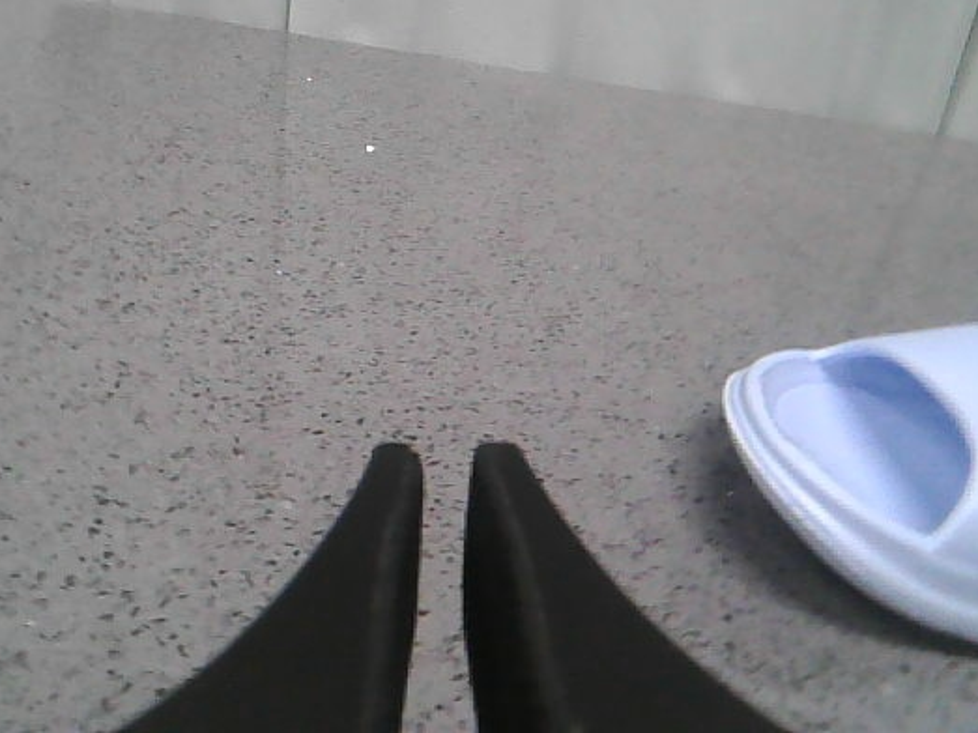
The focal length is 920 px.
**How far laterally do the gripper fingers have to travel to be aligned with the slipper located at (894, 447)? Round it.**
Should be 0.12 m right.

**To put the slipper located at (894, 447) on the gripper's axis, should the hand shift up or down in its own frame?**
Go down.

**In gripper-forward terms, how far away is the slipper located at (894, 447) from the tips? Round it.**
It's 0.11 m.

